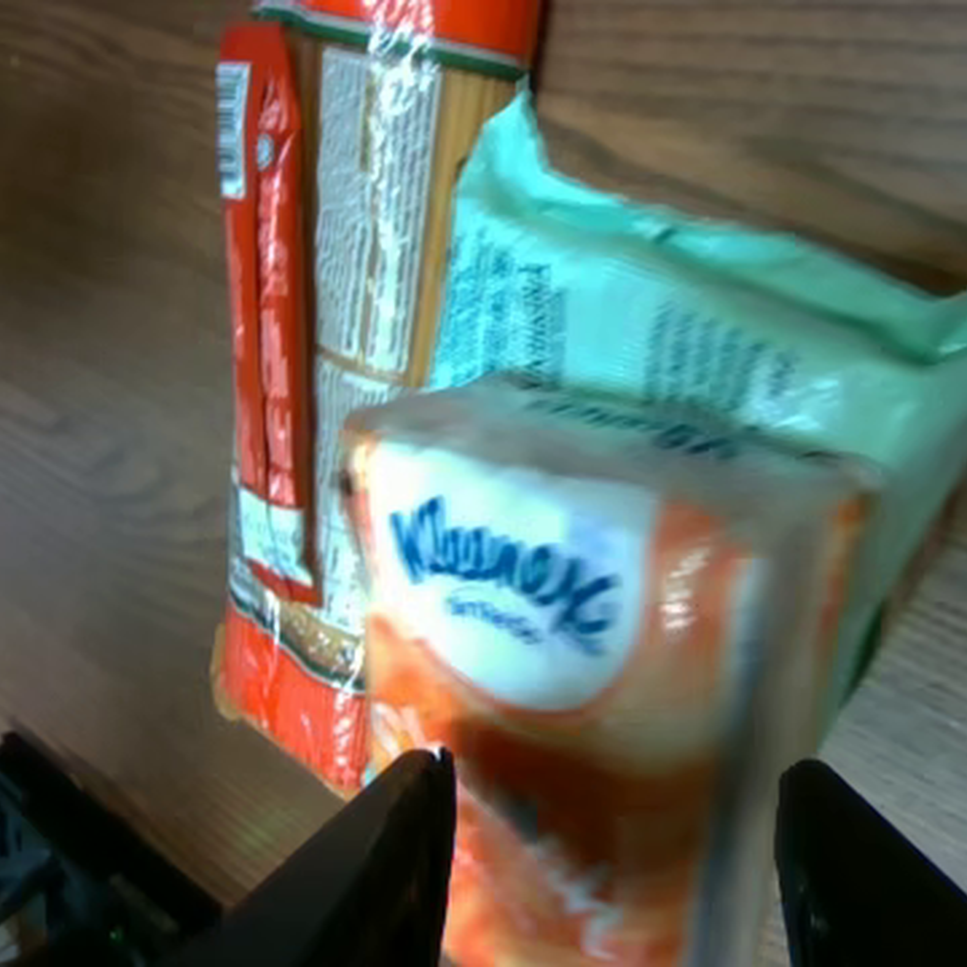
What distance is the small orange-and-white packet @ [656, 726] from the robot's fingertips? 0.6 in from the fingertips.
